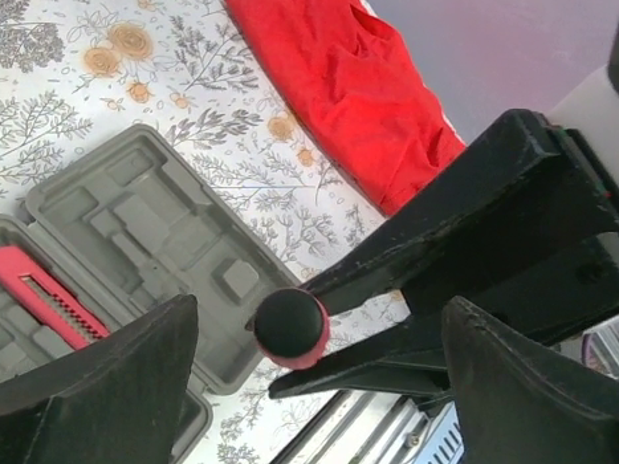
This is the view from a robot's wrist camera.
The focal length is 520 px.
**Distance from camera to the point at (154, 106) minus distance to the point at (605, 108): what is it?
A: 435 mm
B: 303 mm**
B: 303 mm

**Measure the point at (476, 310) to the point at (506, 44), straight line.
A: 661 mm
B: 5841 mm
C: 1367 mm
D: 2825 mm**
A: 661 mm

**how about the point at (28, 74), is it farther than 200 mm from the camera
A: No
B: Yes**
B: Yes

